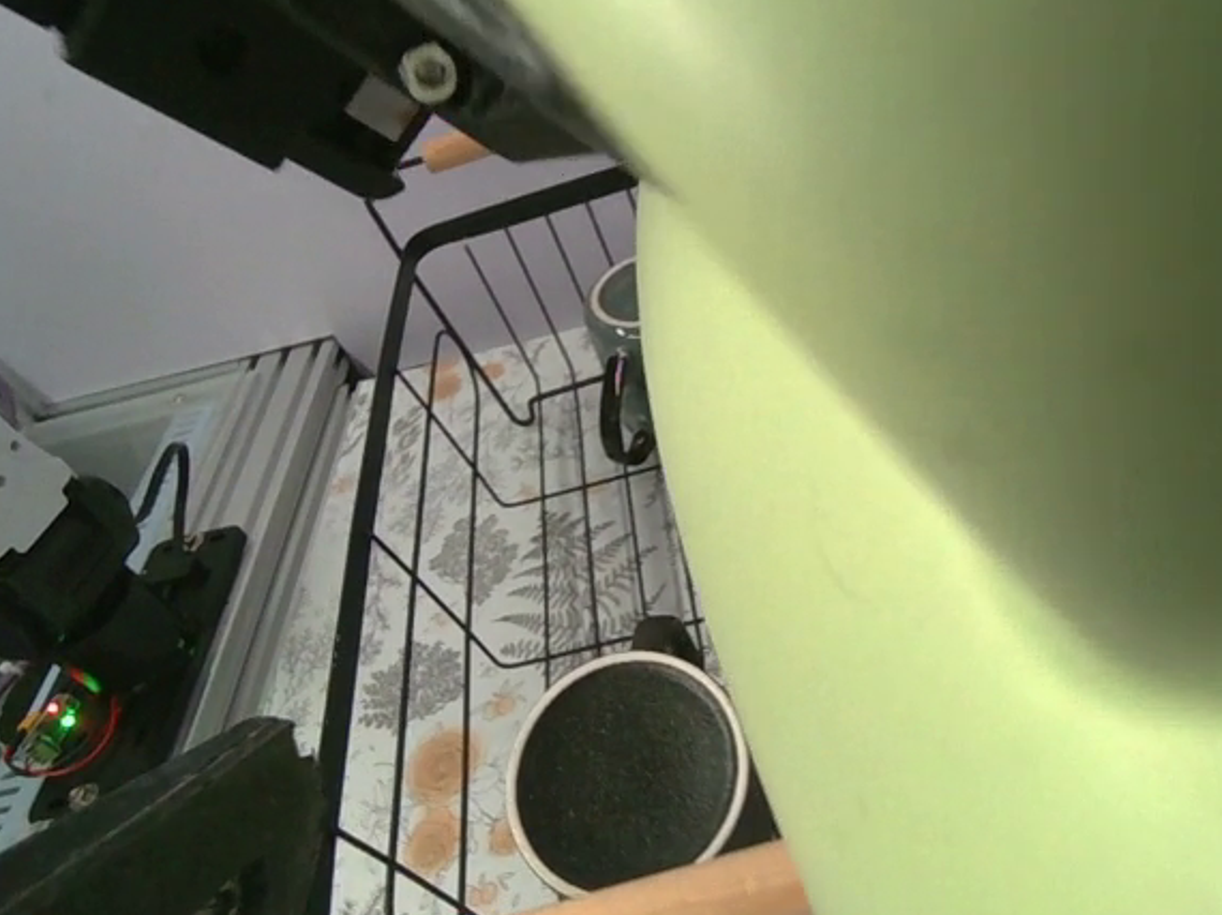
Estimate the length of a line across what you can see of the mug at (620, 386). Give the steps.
Real span: about 11.4 cm
Edges: (608, 271), (628, 462)
Span in pixels = sqrt((628 - 608)^2 + (462 - 271)^2) = 192 px
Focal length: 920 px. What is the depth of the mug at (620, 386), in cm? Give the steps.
Distance from the camera = focal length * real span / span in pixels = 920 * 11.4 / 192 = 54.6 cm
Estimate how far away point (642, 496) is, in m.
0.579
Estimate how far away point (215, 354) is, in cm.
79.7
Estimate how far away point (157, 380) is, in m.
0.807
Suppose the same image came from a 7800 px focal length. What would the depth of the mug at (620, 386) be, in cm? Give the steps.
Distance from the camera = focal length * real span / span in pixels = 7800 * 11.4 / 192 = 463.1 cm
